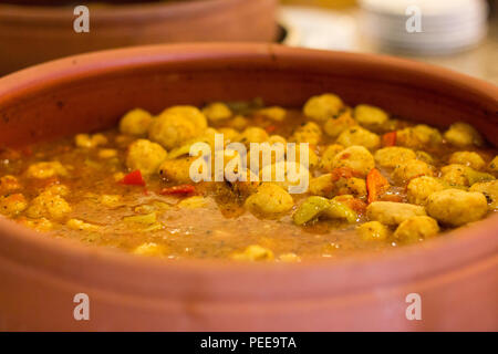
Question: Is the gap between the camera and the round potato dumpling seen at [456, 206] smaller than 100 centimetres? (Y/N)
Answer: Y

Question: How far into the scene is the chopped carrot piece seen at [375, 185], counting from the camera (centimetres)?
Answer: 69.0

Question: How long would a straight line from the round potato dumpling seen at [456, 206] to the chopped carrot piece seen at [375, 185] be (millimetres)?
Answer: 82

